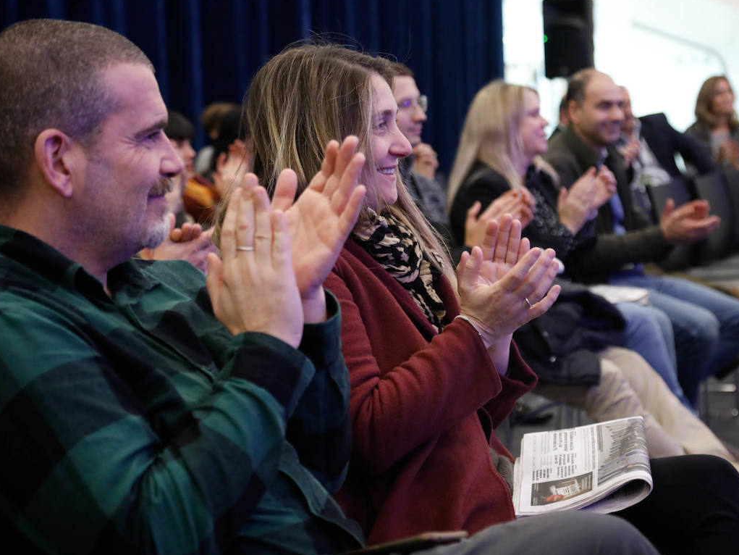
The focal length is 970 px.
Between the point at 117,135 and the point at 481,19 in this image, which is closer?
the point at 117,135

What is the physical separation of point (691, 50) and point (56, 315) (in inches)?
447

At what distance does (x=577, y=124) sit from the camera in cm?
378

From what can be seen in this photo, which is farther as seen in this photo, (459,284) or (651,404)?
(651,404)

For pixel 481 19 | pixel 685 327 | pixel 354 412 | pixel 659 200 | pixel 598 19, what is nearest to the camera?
pixel 354 412

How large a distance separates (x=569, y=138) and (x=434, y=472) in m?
2.57

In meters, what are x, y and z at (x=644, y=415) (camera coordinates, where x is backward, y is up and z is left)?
(-2.47, -0.35, -0.70)

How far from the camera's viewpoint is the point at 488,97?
3352 mm

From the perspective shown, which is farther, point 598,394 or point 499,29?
point 499,29

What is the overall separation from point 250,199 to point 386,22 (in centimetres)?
577

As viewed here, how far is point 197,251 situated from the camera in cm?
185

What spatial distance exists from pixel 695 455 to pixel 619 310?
4.41 ft

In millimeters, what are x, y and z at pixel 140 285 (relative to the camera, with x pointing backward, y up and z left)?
(-1229, -11, 288)

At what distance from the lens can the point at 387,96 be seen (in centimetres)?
160

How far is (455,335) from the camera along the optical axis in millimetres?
1411

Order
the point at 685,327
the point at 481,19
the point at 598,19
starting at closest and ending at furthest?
1. the point at 685,327
2. the point at 481,19
3. the point at 598,19

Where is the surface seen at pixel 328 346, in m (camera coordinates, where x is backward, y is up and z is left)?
(-1.11, -0.08, 0.05)

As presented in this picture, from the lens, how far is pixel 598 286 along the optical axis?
124 inches

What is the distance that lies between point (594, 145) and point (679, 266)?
2.89ft

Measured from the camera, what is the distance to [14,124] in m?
1.07

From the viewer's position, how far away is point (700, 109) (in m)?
6.62

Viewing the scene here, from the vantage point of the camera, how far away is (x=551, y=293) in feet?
5.28

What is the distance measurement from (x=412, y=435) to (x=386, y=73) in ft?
2.15
